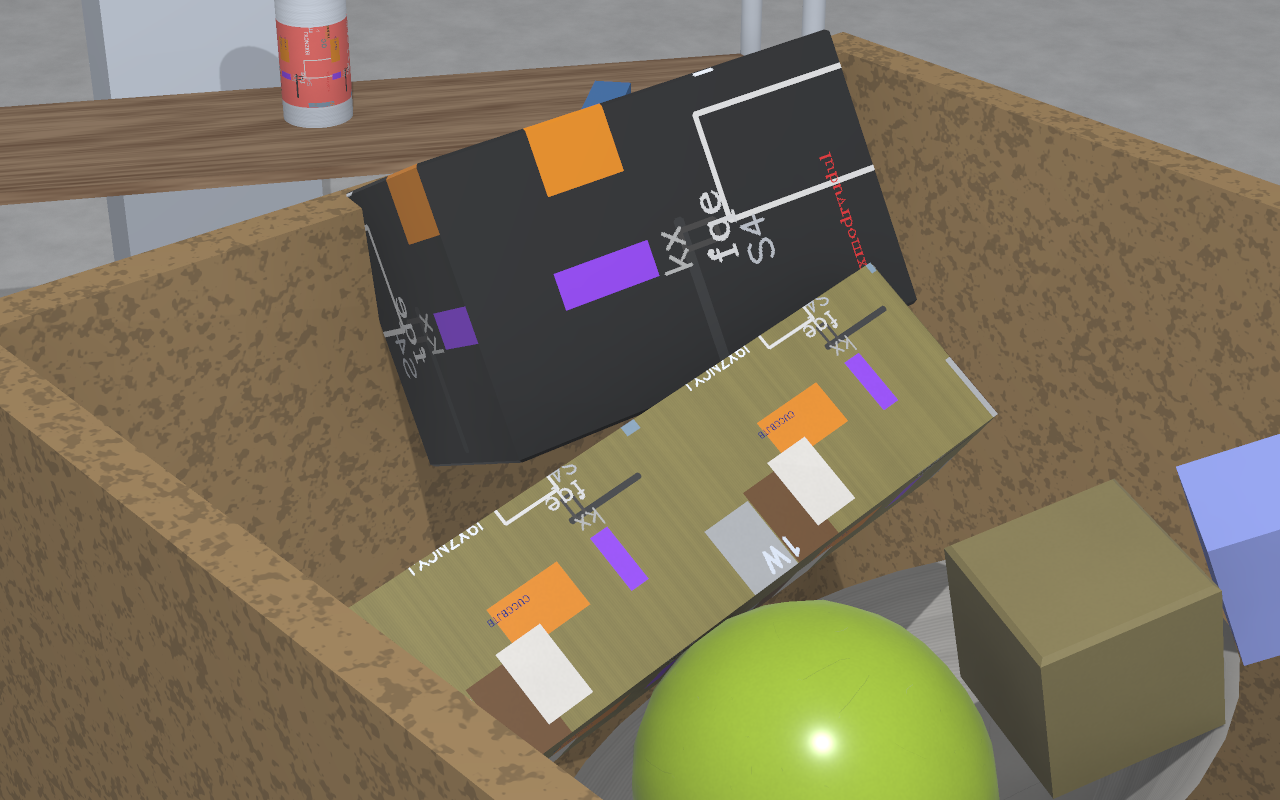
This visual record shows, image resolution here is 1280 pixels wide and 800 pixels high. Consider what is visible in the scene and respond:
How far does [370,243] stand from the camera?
0.534 metres

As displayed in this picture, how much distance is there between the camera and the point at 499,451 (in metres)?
0.507

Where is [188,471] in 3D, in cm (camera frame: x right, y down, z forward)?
(-11.1, 1.8, 52.4)

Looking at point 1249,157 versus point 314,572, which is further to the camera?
point 1249,157

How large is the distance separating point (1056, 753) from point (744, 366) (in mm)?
115

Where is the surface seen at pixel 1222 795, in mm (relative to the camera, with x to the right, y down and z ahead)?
(167, 113, 611)

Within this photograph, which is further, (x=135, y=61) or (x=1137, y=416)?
(x=135, y=61)

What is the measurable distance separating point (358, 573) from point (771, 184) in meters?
0.155

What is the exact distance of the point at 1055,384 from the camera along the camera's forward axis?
0.609 meters

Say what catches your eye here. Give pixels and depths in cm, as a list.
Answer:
- box (620, 249): 51.2 cm

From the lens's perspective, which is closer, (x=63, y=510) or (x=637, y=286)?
(x=63, y=510)

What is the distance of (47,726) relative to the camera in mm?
485

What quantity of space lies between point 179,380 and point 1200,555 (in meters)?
0.280

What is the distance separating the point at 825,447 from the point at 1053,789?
0.094 m

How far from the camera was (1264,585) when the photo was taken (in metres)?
0.484

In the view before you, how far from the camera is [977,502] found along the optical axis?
0.649 metres

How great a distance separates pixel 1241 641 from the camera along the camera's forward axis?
0.494m

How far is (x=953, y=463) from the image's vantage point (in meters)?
0.652
